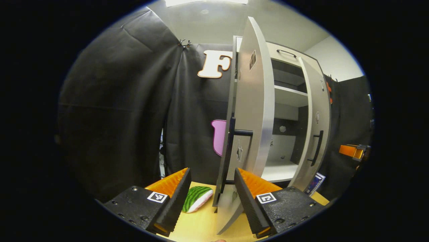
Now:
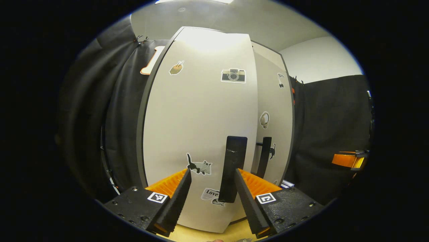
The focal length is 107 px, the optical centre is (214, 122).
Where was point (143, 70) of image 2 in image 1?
[200, 72]
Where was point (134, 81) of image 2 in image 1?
[191, 83]
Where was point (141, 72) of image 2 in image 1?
[199, 74]
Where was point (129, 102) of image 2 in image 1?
[190, 101]
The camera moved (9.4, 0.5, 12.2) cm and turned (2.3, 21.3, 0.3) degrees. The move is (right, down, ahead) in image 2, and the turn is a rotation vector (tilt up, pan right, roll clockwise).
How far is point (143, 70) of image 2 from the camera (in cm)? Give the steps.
Match in image 1: (200, 72)
Lens distortion: too large to triangulate
Depth by eye ≈ 48.6 cm
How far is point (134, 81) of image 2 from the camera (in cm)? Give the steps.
Match in image 1: (191, 83)
Lens distortion: too large to triangulate
Depth by eye ≈ 48.2 cm
